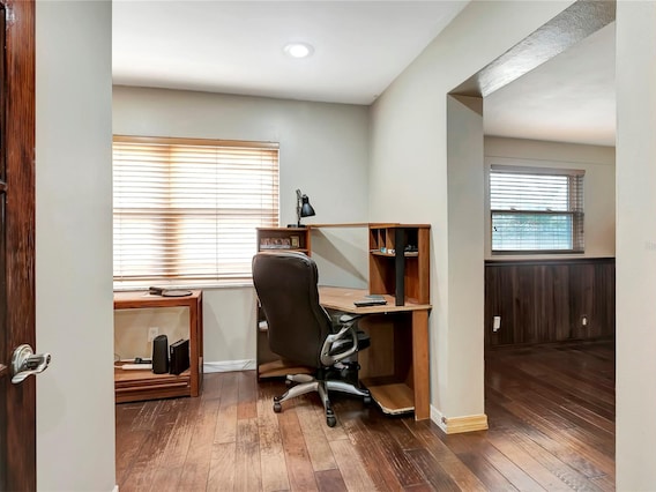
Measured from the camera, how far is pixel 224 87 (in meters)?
3.02

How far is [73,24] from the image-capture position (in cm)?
111

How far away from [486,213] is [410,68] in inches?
76.6

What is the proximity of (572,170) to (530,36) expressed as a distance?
128 inches

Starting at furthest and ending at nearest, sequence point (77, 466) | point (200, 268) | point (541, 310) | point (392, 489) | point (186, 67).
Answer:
1. point (541, 310)
2. point (200, 268)
3. point (186, 67)
4. point (392, 489)
5. point (77, 466)

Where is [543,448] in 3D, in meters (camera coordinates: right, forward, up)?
(1.22, 2.01, -1.15)

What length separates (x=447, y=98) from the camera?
2.17m

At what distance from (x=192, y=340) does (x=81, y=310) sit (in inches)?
60.4

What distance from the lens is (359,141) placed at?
137 inches

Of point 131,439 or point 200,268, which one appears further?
point 200,268

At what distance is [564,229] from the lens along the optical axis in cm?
417

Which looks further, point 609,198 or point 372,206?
point 609,198

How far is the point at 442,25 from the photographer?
7.08 feet

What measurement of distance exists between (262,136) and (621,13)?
263 centimetres

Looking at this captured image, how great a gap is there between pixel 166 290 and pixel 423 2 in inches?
105

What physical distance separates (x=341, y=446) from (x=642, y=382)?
1459mm

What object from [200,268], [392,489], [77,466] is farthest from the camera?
[200,268]

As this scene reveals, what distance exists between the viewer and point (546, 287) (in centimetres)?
397

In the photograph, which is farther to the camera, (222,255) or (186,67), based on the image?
(222,255)

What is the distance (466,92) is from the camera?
2.16 m

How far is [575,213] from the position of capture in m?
4.17

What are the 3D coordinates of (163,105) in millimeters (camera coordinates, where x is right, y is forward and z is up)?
(-1478, 3045, 1257)

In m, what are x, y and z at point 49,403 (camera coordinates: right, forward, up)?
(-0.82, 0.99, -0.46)
